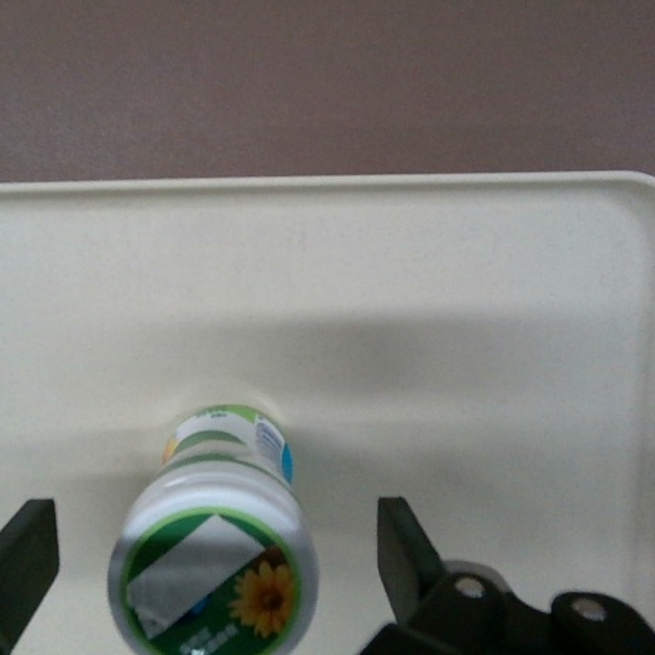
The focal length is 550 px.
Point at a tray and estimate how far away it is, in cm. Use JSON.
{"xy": [467, 345], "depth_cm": 21.7}
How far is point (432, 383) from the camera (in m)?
0.218
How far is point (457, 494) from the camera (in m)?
0.224
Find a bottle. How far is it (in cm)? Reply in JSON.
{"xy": [214, 561], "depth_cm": 13.8}
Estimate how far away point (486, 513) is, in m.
0.224
